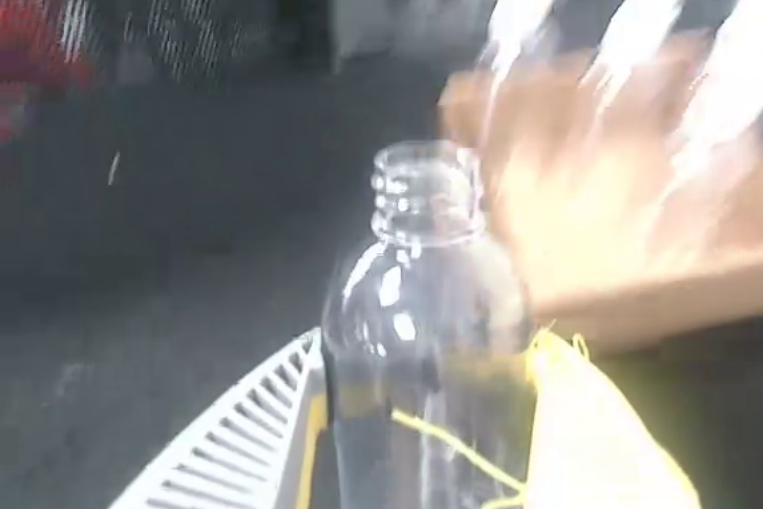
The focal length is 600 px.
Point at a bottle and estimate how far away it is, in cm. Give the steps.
Pixel: (428, 331)
Opposite edges: (327, 364), (521, 354)
Span in pixels = sqrt((521 - 327)^2 + (364 - 354)^2) = 194 px
True span: about 3.7 cm
Distance from the camera = focal length * true span / span in pixels = 600 * 3.7 / 194 = 11.4 cm
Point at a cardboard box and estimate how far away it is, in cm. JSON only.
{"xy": [723, 267], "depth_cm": 27.6}
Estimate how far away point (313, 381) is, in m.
0.112
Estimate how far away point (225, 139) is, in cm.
43.9
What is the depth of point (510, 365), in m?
0.109
